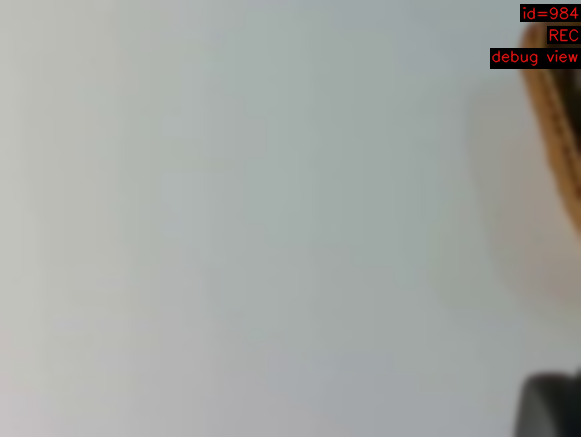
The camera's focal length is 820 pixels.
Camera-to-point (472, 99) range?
22.6 inches

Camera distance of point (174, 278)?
19.1 inches

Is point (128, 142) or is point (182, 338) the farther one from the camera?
point (128, 142)

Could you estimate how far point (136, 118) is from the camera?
22.9 inches

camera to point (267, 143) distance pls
21.9 inches

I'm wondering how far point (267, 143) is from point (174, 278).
4.9 inches

